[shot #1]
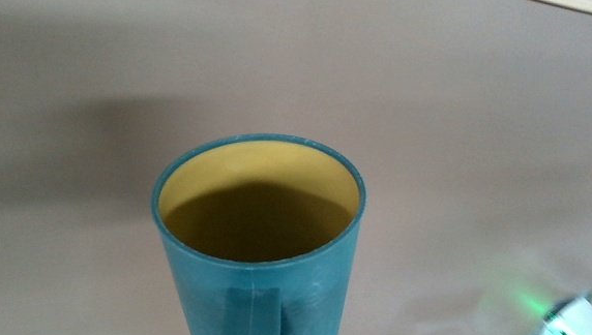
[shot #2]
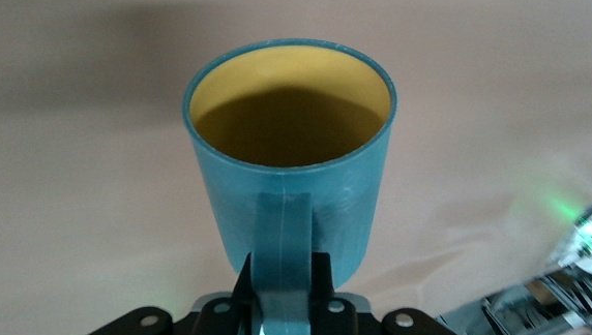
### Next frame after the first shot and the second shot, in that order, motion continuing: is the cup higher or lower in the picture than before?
higher

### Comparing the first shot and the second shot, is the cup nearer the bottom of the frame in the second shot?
no

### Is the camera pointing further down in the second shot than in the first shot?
yes

